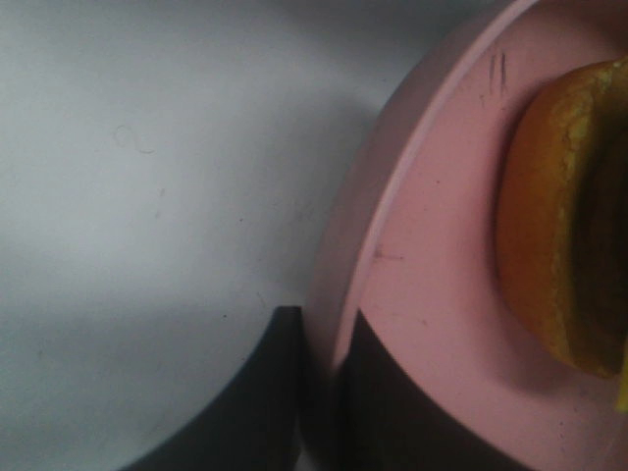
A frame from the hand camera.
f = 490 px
So how far away from us is the spot at (122, 312) in this picture? Answer: 0.210 meters
So how far away from us is the spot at (366, 386) in this picture? Answer: 0.082 meters
So how far away from us is the spot at (248, 18) in this picture? Answer: 0.225 meters
So how far away from us is the spot at (601, 183) in this picture? Answer: 0.137 meters
So how far away from us is the spot at (596, 89) in this picture? Answer: 0.139 meters
So how far away from us is the spot at (582, 236) in this picture? Answer: 0.139 meters
how far is it the spot at (122, 312) to the spot at (596, 89) Answer: 0.192 meters
Camera-to-spot at (38, 91) range? Answer: 0.178 meters
